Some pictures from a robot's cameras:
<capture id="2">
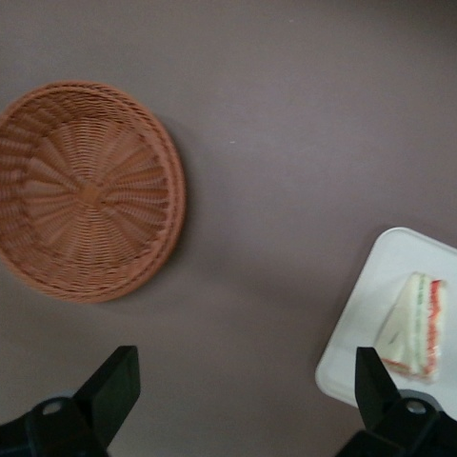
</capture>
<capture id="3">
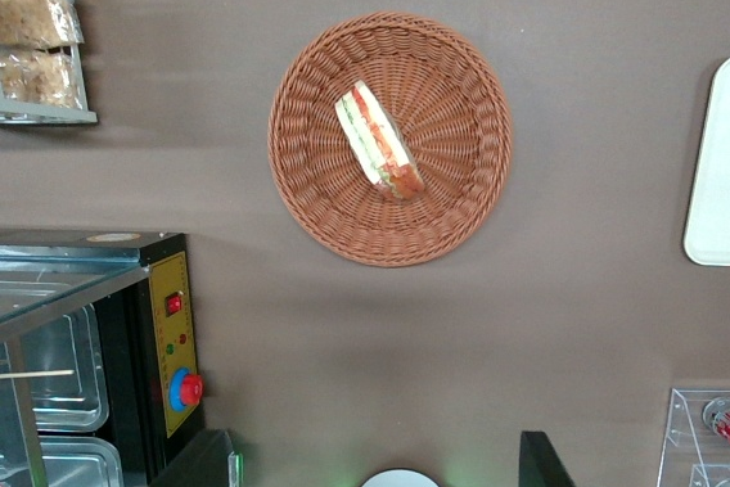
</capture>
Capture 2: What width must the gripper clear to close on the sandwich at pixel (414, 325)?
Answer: 7.9 cm
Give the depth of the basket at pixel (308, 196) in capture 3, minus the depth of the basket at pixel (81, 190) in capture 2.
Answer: 11.1 cm
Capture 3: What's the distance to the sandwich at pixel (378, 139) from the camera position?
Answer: 54.7 cm
